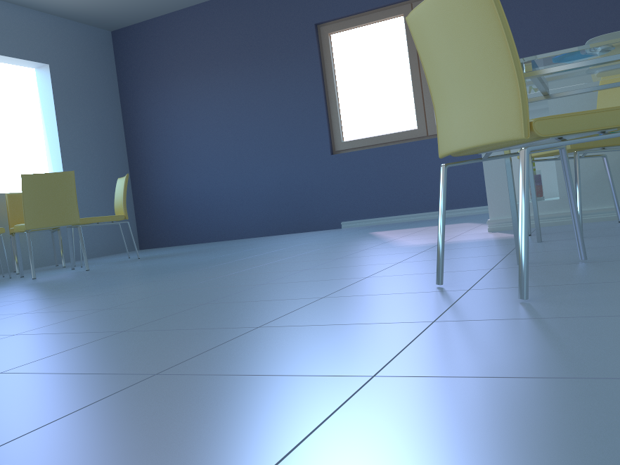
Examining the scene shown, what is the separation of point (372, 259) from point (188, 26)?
4.84 m

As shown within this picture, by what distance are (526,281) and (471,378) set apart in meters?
0.52

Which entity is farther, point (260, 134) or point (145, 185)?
point (145, 185)

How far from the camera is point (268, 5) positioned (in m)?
6.12

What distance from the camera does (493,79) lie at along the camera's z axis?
1.34m

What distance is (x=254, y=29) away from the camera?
620cm

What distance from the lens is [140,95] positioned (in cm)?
686

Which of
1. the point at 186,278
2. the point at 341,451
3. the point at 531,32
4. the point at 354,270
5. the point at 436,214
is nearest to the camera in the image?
the point at 341,451

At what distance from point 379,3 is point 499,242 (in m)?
3.69

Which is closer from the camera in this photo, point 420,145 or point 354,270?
point 354,270

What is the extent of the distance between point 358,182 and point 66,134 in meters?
2.99

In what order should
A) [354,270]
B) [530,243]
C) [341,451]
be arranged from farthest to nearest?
[530,243]
[354,270]
[341,451]

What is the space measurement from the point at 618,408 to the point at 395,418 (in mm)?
231

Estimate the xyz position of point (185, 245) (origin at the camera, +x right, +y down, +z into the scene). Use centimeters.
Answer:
(-132, 14, 659)

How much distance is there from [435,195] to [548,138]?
14.1ft

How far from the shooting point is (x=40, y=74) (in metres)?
6.16

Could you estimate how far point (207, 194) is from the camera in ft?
21.7

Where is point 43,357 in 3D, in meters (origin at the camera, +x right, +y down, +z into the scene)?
(-0.57, 0.27, 1.32)

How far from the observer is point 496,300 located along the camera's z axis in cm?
135

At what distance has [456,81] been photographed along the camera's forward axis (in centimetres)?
146

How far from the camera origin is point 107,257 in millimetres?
6228

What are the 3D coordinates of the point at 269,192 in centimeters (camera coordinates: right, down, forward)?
(-41, -41, 630)
